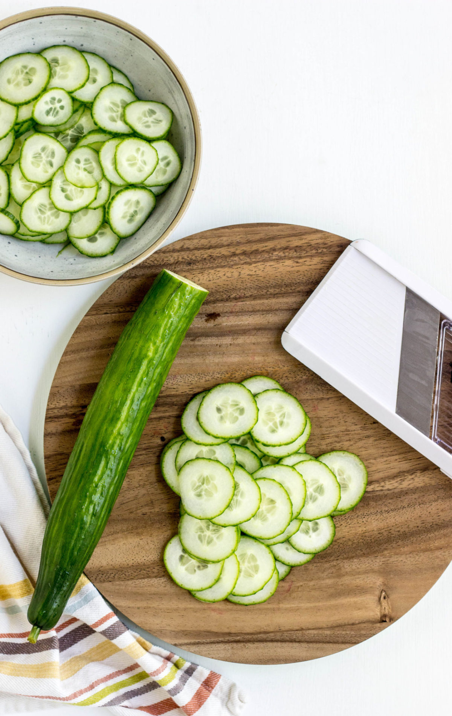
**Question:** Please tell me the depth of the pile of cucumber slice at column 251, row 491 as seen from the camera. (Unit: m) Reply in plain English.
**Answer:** It's about 0.55 m away.

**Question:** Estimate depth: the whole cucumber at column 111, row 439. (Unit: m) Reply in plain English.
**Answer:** 0.53 m from the camera.

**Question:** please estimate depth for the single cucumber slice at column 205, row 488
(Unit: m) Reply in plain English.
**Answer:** Depth: 0.55 m.

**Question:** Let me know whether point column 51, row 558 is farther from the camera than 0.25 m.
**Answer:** Yep.

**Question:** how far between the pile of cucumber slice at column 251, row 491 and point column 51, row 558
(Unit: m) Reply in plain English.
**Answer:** ~0.15 m

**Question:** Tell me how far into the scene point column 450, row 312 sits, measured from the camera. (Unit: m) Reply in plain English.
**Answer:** It's about 0.58 m away.

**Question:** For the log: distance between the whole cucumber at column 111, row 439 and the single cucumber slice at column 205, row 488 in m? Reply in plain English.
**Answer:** Close to 0.08 m.

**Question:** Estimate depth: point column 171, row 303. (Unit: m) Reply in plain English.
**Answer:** Its depth is about 0.54 m.

